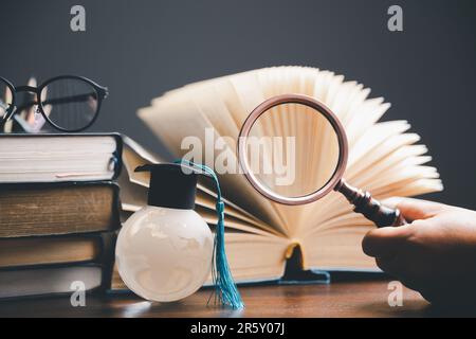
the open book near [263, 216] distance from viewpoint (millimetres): 637
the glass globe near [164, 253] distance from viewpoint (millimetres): 548
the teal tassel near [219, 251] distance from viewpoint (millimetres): 575
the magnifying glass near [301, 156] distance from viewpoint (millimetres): 639
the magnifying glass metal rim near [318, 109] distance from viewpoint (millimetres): 561
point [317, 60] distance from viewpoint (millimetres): 687
